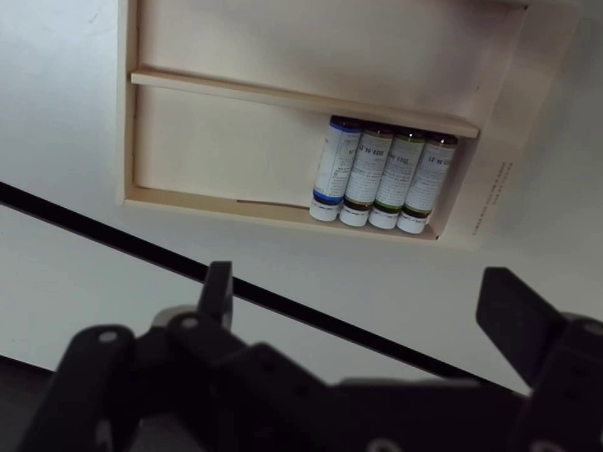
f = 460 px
Question: length the end bottle please
In centimetres, please. Format: JSON
Answer: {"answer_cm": 8.0}

Question: what is distance of the end bottle to the camera
In centimetres, please. Format: JSON
Answer: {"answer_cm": 33.4}

Question: What's the minimum gripper opening that fits around the end bottle in centimetres? Format: JSON
Answer: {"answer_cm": 2.3}

